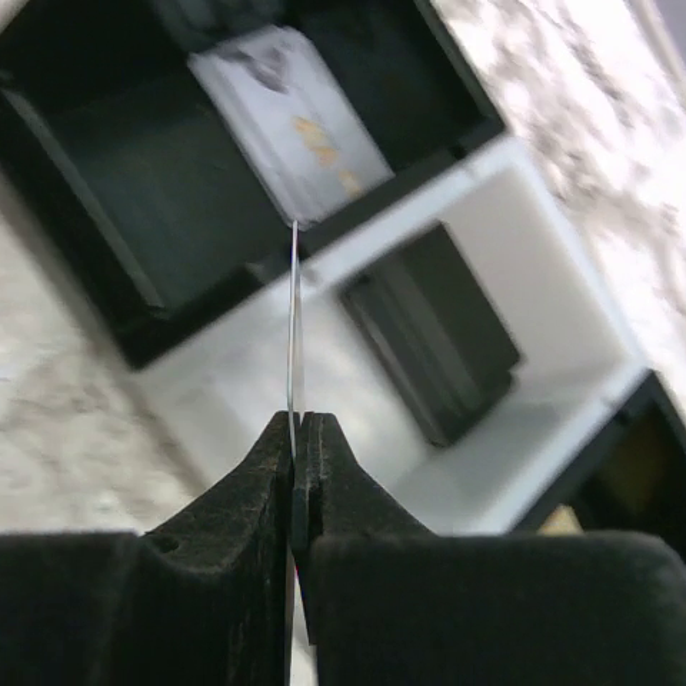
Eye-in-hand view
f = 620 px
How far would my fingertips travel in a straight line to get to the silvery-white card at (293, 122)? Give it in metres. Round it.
0.20

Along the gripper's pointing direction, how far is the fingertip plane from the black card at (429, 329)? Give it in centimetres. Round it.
12

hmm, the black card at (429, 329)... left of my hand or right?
right

